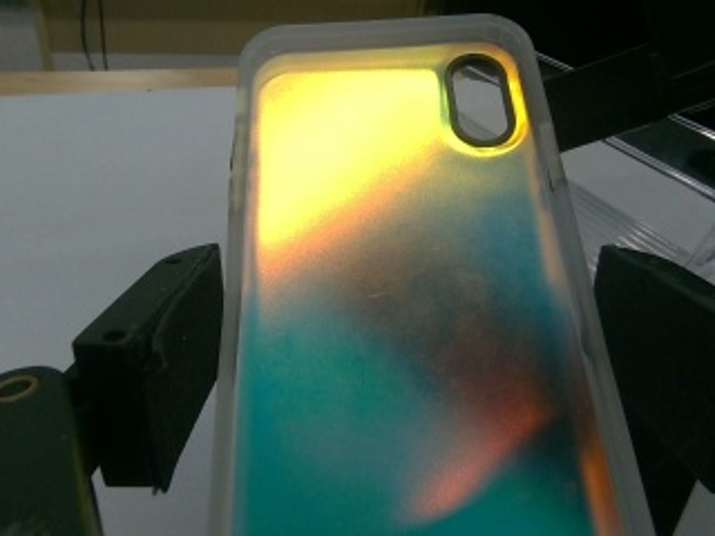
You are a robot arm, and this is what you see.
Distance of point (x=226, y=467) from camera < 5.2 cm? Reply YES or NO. NO.
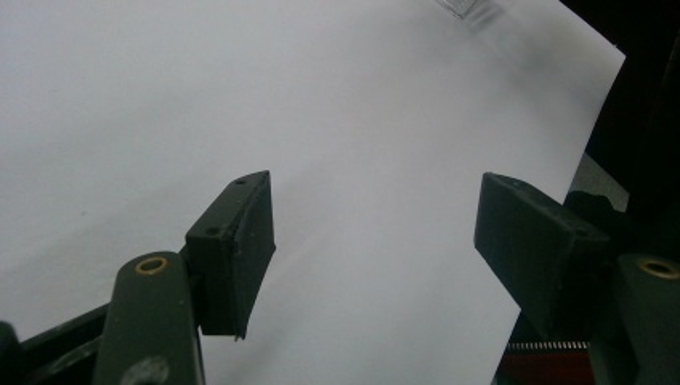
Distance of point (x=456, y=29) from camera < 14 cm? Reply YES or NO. NO.
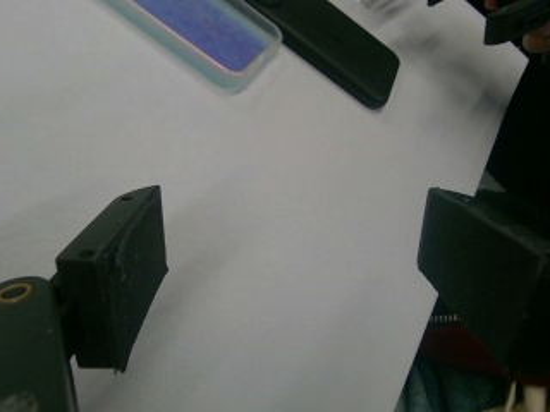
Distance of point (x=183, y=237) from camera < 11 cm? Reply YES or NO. NO.
